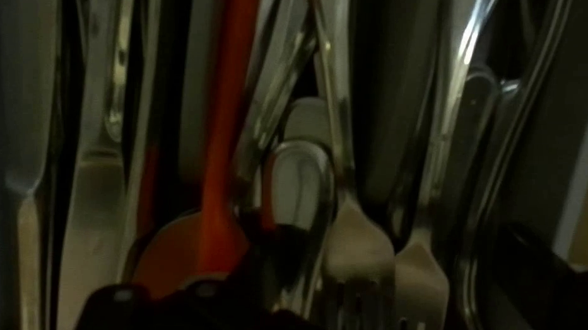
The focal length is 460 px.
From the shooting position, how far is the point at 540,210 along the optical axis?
154 millimetres

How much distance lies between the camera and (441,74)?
0.147 metres

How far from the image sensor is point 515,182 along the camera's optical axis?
16.5cm

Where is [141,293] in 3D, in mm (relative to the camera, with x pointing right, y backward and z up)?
(-36, -108, -31)

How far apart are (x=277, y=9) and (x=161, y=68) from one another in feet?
0.129

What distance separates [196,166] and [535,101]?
0.387 feet

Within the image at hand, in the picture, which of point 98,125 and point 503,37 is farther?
point 503,37

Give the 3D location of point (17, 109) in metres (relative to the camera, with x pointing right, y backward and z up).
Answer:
(-0.082, -0.140, 0.016)

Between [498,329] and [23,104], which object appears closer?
[23,104]

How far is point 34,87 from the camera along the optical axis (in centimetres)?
13.8

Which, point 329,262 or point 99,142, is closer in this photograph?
point 99,142

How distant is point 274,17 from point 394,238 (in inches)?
3.31

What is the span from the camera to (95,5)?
132 mm

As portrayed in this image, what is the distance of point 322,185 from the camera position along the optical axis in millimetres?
157

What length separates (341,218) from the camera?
16.0cm

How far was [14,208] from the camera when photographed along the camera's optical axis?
145 mm

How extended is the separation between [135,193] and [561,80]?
0.143 m

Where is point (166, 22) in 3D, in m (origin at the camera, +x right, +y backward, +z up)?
(-0.036, -0.135, 0.040)

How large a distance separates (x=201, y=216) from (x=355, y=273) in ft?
0.187

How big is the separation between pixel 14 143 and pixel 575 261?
21.8cm

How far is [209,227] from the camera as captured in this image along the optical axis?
0.489ft
